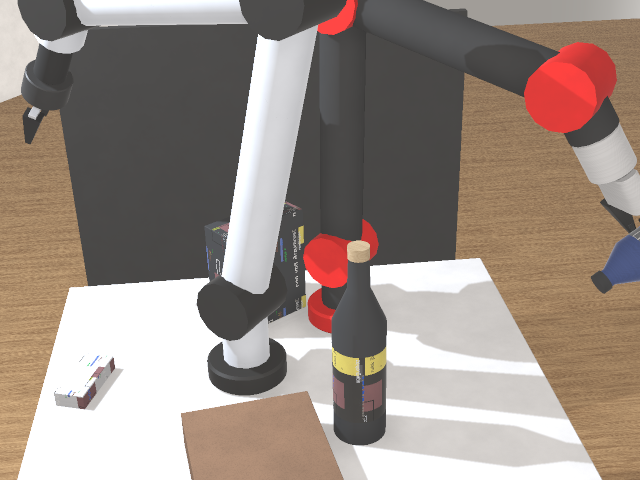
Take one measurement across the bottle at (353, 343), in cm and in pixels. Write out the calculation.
Actual span: about 7.3 cm
Opposite edges: (332, 343), (386, 343)
Span in the image = 386 - 332 = 54 px
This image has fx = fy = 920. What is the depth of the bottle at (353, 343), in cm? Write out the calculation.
Distance = focal length * actual span / span in the image = 920 * 7.3 / 54 = 124.4 cm
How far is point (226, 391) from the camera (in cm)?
141.5
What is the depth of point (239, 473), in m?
1.175
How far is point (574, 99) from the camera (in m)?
1.127
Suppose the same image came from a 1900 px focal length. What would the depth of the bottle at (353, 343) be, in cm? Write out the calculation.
Distance = focal length * actual span / span in the image = 1900 * 7.3 / 54 = 256.9 cm
